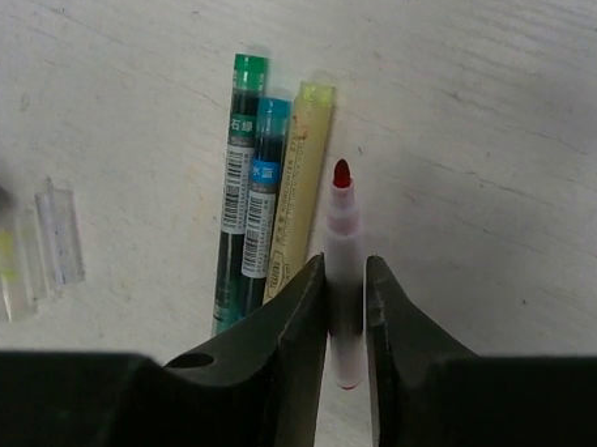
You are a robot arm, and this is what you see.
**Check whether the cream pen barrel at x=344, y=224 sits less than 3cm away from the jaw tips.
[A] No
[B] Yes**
A

